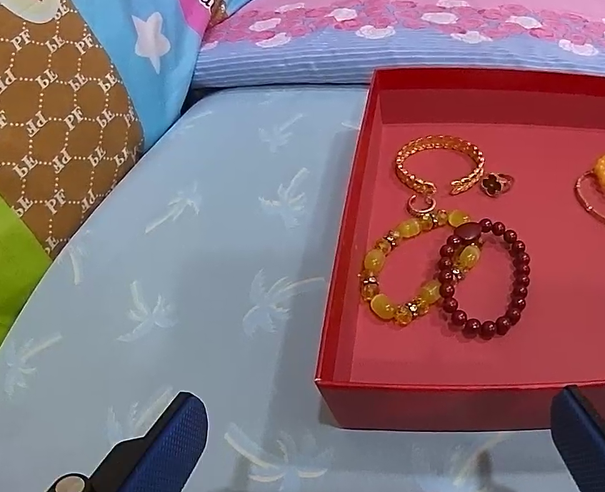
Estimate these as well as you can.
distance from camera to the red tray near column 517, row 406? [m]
0.137 m
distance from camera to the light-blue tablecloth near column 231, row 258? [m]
0.269 m
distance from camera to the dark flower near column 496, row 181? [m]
0.255 m
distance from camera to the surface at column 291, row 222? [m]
0.280 m
